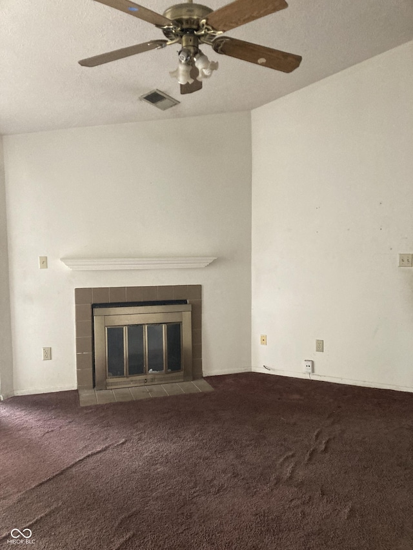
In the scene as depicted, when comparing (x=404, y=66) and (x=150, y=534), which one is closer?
(x=150, y=534)

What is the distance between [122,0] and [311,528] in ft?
7.36

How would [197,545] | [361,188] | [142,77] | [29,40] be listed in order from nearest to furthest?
1. [197,545]
2. [29,40]
3. [142,77]
4. [361,188]

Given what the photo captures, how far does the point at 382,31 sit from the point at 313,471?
282 cm

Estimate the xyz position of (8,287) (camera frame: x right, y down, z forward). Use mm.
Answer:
(-1672, 104, 3758)

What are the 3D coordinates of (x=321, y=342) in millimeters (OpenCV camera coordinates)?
(1018, 602, 3951)

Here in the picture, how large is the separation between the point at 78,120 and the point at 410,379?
11.2 ft

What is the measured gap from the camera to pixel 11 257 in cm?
376

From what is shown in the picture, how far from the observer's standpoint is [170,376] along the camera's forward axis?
13.3 ft

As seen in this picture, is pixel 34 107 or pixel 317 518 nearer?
pixel 317 518

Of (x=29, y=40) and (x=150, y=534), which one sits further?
(x=29, y=40)

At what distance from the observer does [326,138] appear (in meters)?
3.82

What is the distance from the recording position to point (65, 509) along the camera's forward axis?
2.10 m

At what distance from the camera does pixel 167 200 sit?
4.06 metres

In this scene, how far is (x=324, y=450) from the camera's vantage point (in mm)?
2662

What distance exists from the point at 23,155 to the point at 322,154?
254 centimetres

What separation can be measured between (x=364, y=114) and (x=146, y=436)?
2987mm

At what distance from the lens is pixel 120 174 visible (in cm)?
393

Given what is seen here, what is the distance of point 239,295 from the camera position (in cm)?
431

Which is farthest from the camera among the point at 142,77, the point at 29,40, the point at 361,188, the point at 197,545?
the point at 361,188

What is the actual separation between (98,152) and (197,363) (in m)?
2.11

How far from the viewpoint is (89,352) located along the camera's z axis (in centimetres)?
388

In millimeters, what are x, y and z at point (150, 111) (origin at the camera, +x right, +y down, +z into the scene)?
(-471, -1361, 3707)
